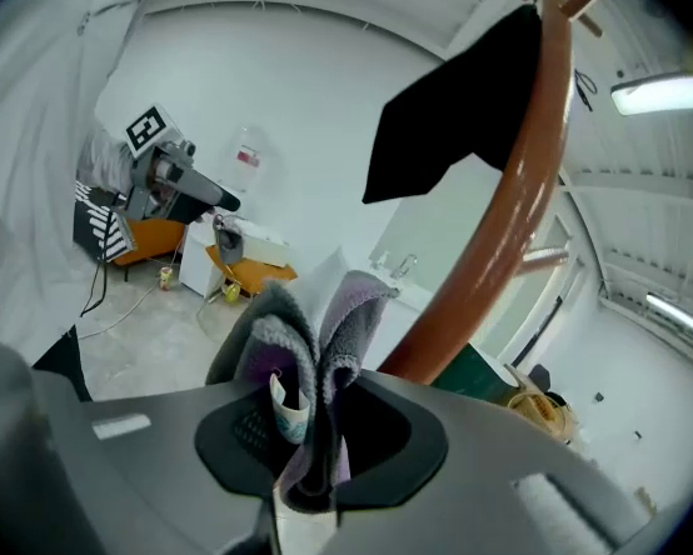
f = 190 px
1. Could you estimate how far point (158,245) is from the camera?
~107 cm
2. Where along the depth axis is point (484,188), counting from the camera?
~152 cm
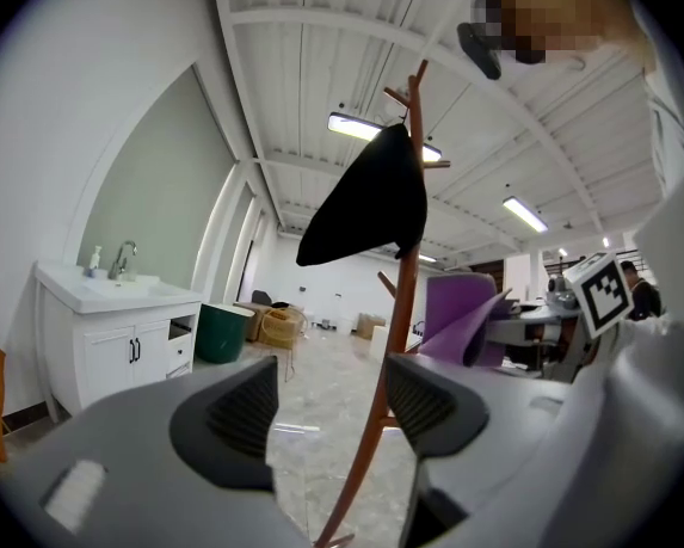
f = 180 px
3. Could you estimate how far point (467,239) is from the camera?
~378 cm
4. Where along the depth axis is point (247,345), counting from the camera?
~237 cm
